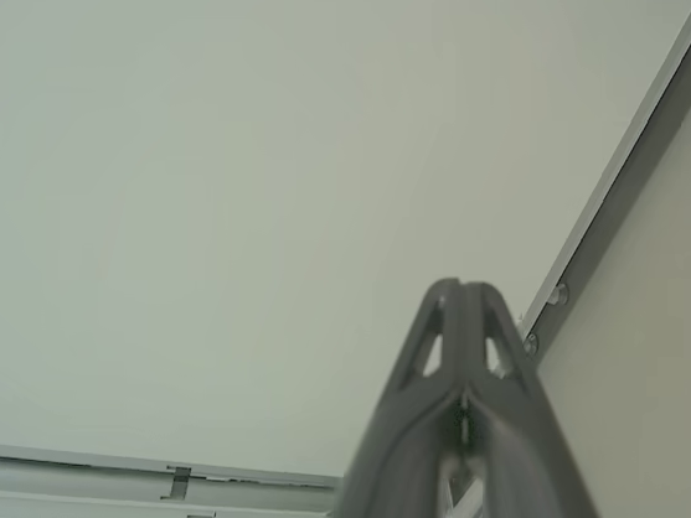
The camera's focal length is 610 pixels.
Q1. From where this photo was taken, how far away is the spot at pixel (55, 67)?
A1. 0.60 m

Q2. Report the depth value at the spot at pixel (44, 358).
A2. 0.79 m

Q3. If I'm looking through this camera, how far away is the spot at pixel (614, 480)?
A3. 0.67 m

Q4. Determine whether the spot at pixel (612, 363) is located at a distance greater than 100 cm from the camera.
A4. No

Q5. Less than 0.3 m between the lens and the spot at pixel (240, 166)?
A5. No

